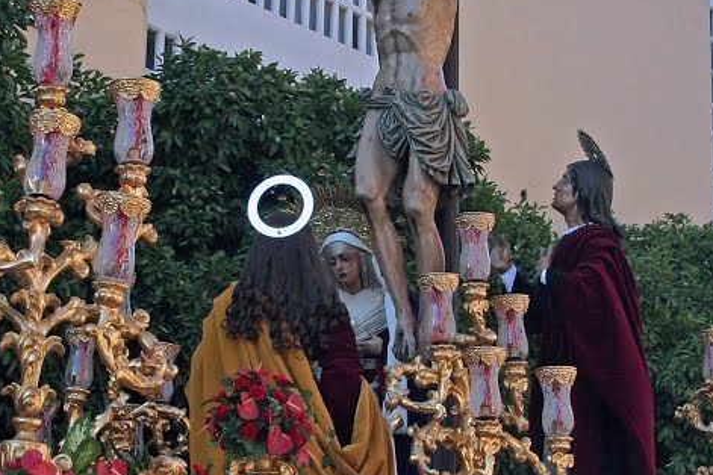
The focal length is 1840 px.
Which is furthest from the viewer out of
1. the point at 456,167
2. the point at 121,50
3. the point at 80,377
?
the point at 121,50

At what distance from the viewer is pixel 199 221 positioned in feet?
35.6

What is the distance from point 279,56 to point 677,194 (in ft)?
19.8

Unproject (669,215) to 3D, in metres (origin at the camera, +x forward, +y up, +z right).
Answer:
(16.20, 0.19, 2.70)

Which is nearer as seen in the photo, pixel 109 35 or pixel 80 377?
pixel 80 377

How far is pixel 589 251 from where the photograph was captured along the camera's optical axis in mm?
7698

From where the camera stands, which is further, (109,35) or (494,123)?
(494,123)

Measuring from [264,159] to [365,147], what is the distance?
367 cm

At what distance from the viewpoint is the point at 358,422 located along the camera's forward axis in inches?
269

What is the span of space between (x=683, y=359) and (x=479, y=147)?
2245mm

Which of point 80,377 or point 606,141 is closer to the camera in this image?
point 80,377

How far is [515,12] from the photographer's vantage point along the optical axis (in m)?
17.5

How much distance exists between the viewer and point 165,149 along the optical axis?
1117 cm

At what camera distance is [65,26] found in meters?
5.74

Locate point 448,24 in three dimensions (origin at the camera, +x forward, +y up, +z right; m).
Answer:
(7.91, 0.90, 0.39)

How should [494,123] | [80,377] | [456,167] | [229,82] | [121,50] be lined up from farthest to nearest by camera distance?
[494,123]
[121,50]
[229,82]
[456,167]
[80,377]

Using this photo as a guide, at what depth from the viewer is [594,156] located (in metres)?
8.13

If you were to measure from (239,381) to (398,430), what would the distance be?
1.70 metres

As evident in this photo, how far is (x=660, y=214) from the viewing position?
18529 mm

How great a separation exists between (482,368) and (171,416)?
1.16 m

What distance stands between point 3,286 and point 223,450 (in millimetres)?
3193

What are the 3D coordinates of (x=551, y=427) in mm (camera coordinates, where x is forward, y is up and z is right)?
(7093, -728, 746)

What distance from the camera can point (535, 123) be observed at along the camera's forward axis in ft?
57.6
